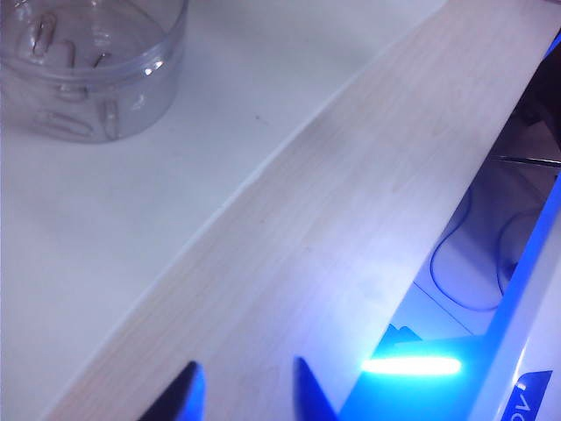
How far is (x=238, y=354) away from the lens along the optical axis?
27.4 centimetres

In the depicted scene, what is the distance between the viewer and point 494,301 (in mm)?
1270

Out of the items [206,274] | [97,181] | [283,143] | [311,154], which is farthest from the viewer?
[311,154]

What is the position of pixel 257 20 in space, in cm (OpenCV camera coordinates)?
(-2.1, -13.0, 27.2)

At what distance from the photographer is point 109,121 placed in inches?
8.83

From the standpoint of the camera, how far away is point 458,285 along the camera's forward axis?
124.1 centimetres

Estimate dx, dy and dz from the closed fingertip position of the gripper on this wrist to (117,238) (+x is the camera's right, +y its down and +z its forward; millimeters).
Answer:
(-81, -24, 117)

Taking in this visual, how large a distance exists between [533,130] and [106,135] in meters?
1.671

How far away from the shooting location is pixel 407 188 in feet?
1.172

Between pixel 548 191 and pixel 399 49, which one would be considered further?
pixel 548 191

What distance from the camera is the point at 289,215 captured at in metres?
0.311

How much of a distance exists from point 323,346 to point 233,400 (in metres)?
0.073

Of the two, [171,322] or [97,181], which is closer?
[97,181]

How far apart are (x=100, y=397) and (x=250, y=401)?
9.3 cm

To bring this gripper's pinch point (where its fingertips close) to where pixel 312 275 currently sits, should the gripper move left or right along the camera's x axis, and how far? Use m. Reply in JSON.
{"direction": "right", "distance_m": 0.028}

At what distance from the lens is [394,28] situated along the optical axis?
31.2cm

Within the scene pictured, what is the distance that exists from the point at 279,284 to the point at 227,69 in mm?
154

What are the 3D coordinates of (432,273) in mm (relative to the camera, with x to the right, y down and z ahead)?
(442, 188, 1219)

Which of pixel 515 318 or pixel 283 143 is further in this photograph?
pixel 515 318

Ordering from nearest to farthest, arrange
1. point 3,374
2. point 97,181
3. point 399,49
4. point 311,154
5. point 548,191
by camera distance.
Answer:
point 3,374 → point 97,181 → point 311,154 → point 399,49 → point 548,191

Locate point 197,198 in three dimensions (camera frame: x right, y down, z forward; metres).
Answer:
(-0.052, -0.008, 0.230)

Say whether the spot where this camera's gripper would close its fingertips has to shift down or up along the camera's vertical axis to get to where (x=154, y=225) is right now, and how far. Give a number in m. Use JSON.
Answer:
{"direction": "up", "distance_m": 0.030}

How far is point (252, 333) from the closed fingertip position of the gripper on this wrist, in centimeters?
19.2

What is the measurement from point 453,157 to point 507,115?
0.098 m

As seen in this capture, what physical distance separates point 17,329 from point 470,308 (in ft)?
4.192

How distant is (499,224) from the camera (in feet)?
4.439

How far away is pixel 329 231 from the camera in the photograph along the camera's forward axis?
31.9cm
